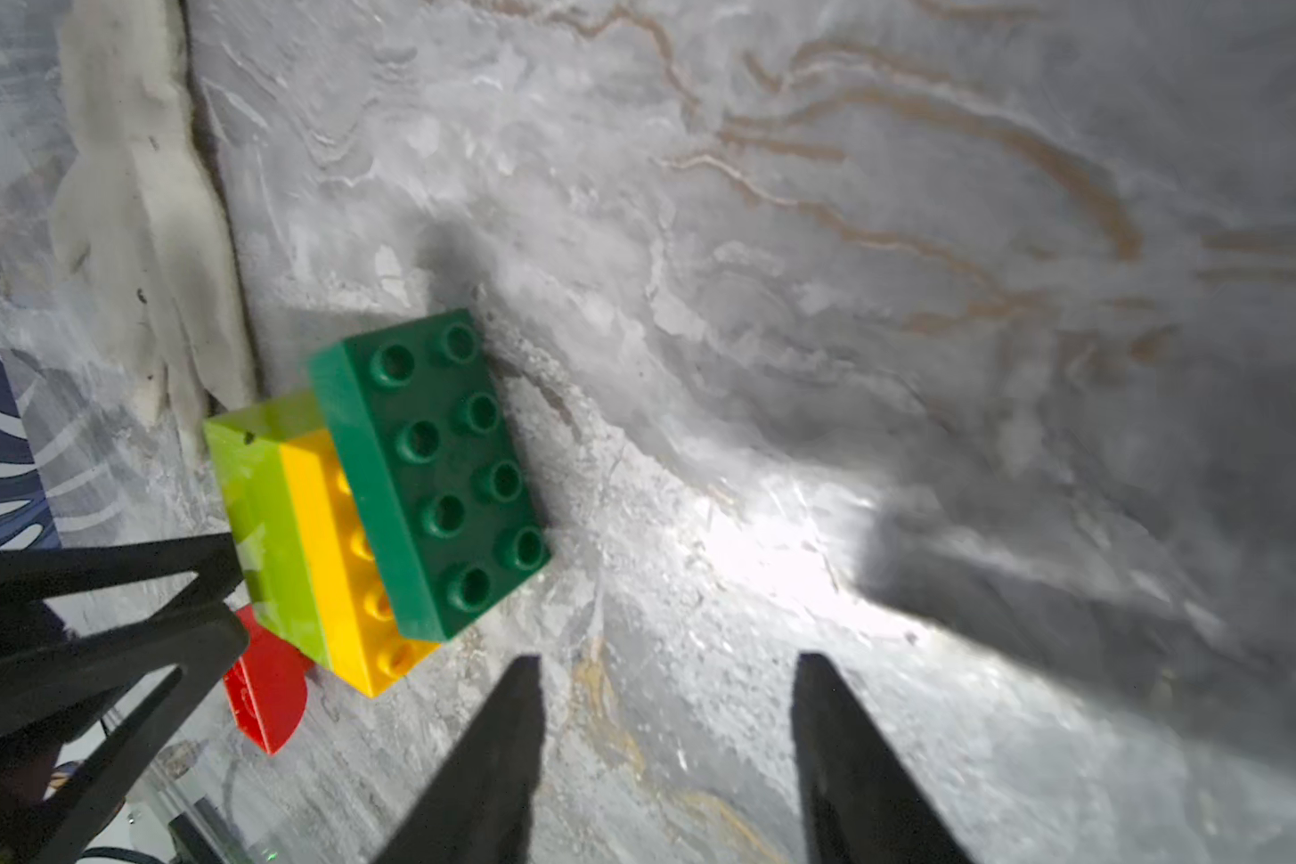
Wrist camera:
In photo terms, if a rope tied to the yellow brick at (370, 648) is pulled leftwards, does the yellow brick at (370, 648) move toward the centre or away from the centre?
away from the centre

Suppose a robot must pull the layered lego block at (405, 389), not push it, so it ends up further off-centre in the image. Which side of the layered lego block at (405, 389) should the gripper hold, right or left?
left

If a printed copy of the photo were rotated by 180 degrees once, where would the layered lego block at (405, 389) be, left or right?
right

